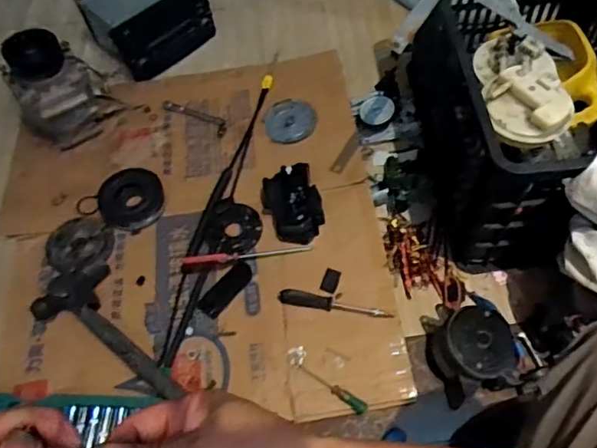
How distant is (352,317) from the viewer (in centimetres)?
81.5

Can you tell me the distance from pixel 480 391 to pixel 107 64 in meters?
1.042

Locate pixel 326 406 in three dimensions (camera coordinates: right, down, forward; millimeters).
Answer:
(41, 254, 755)

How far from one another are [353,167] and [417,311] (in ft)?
0.934

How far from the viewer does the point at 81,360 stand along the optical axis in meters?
0.813

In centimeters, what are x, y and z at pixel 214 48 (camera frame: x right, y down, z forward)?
(-18.6, -39.7, 123.9)

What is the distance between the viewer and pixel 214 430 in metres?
0.294

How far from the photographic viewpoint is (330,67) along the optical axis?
1.098 meters

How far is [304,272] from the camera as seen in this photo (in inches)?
34.00

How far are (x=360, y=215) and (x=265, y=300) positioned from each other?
209 millimetres

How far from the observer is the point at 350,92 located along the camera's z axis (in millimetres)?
1089

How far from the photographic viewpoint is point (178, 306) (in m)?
0.868

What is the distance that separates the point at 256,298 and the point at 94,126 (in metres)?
0.521

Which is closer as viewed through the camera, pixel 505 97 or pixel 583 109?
pixel 505 97

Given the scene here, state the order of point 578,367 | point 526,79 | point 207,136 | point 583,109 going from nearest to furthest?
point 578,367, point 526,79, point 583,109, point 207,136

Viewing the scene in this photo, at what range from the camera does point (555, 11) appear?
3.292 ft

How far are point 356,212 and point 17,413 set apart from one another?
67.5 cm

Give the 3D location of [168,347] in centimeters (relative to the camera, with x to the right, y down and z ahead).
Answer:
(-19.1, 18.3, 82.0)

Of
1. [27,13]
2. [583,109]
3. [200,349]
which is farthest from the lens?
[27,13]

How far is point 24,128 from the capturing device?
1115 mm

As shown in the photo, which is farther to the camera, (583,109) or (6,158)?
(6,158)

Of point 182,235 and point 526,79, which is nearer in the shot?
point 526,79

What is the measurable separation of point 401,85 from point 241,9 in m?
0.471
